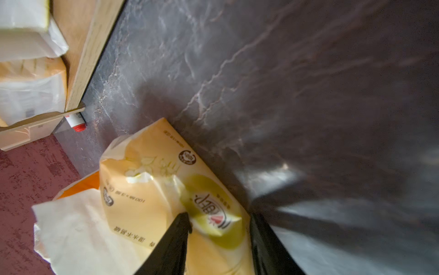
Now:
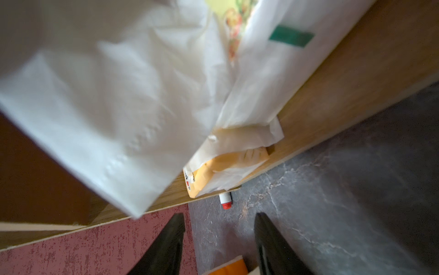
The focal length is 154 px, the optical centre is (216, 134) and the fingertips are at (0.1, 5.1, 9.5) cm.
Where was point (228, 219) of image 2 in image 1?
[90, 140]
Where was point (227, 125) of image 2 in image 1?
out of view
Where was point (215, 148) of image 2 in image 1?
out of view
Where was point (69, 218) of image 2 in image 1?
out of view
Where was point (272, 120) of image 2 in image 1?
[47, 26]
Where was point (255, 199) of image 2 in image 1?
[97, 115]
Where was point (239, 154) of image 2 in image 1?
[9, 66]
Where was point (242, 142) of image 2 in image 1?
[8, 51]
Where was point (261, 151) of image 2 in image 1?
[49, 63]
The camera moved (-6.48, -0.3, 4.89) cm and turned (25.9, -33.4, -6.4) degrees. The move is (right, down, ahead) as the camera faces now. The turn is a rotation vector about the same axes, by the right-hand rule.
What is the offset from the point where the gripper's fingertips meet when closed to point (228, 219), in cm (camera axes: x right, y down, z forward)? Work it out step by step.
In image 1: (90, 140)
Lens distortion: small
Without the rotation = (90, 140) rotated by (-25.9, 33.4, 6.4) degrees = (192, 199)
Parallax in x = 192 - 228 = -36 px
Pixels from centre = 192 - 216 = -24 px
Depth = (focal length * move right - pixels from centre * move ahead) / parallax = (154 * (-6.48) - (-24) * 4.89) / (-36) = (-997.92 - (-117.36)) / (-36) = -880.56 / (-36) = 24.5 cm
Right of the camera ≈ 2.0 cm
Down from the camera ≈ 12.6 cm
Offset = (right, down, depth) - fingertips = (2.0, 12.6, 24.5) - (0.1, 5.1, 9.5) = (1.9, 7.5, 15.0) cm
Between the fingers? no
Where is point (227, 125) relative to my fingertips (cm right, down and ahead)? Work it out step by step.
In image 1: out of view, so can't triangulate
Depth by eye ≈ 9.4 cm
Right of the camera = (x - centre x) * depth / focal length = (227 - 216) * 9.4 / 154 = 0.7 cm
Down from the camera = (y - centre y) * depth / focal length = (125 - 134) * 9.4 / 154 = -0.5 cm
Offset = (right, down, depth) - fingertips = (0.7, -0.5, 9.4) - (0.1, 5.1, 9.5) = (0.6, -5.6, -0.1) cm
Between the fingers? no
